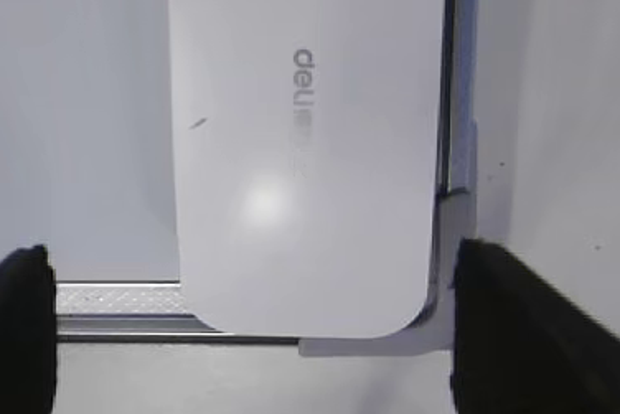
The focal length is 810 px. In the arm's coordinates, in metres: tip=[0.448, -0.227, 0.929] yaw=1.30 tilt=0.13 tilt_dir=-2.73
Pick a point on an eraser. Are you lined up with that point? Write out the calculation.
Eraser: at (307, 58)
Going straight down, the gripper lands at: (268, 138)
Error right in the image ≈ 0.009 m
Error up in the image ≈ 0.019 m
Image right, in the arm's axes = (cos(yaw), sin(yaw)) = (cos(1.30), sin(1.30)) = (0.267, 0.964)
Image up, in the arm's axes = (-sin(yaw), cos(yaw)) = (-0.964, 0.267)
Move = error right × image right + error up × image up = 0.009 × (0.267, 0.964) + 0.019 × (-0.964, 0.267) = (-0.016, 0.014) m
New position = tip + move = (0.448, -0.227) + (-0.016, 0.014) = (0.432, -0.213) m
Length of the move = √((-0.016)² + 0.014²) = 0.021 m
Lined up (within 0.02 m)? 0.021 ≥ 0.02, so no
